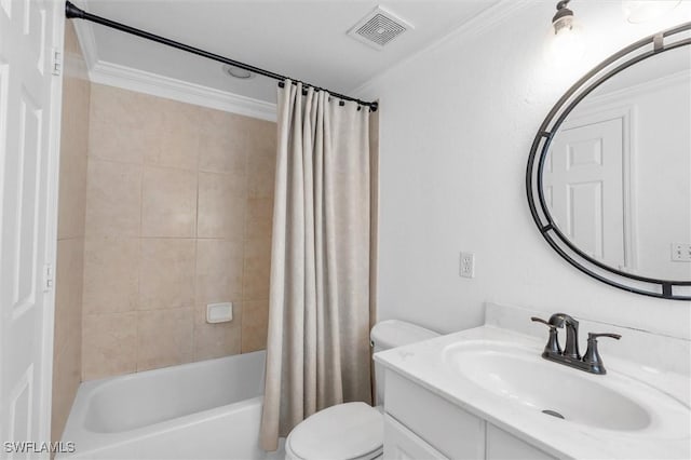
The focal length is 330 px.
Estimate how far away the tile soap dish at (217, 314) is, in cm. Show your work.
Opposite edges: (205, 313), (233, 313)
Real span: about 18.8 cm
Span in pixels = 233 - 205 = 28 px
Distance = focal length * real span / span in pixels = 330 * 18.8 / 28 = 221.6 cm
